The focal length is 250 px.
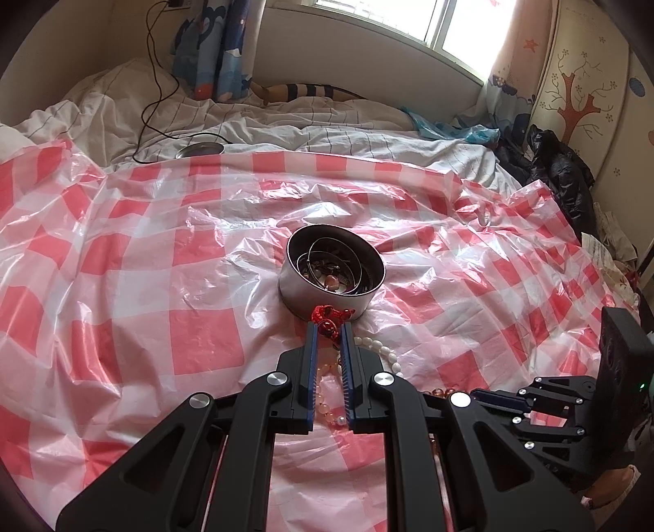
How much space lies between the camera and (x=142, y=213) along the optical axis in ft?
0.873

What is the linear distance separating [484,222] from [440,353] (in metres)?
0.432

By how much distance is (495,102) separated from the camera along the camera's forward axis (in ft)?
2.756

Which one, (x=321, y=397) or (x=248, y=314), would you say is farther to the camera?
(x=248, y=314)

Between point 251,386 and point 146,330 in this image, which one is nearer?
point 251,386

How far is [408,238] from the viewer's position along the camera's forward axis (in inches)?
14.32

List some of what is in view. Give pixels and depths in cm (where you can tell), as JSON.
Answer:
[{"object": "round metal tin", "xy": [327, 294], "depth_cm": 20.9}, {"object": "small round lid", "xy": [200, 149], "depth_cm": 42.1}, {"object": "black cable", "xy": [161, 97]}, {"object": "red cord bracelet", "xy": [329, 317]}]

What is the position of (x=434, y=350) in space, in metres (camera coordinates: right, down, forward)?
(0.109, 0.083, 0.225)

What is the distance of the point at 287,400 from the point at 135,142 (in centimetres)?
64.4

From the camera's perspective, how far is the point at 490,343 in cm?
23.4

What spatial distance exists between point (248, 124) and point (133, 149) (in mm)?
300

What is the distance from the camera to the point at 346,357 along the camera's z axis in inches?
3.67

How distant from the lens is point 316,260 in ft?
0.880

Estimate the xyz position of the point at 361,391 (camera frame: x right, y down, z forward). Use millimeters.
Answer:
(12, 41, 75)

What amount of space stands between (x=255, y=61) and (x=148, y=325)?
0.917 m

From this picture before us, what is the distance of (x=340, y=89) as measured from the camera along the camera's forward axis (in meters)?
0.822

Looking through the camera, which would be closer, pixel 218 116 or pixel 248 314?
pixel 248 314

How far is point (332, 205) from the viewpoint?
360 mm
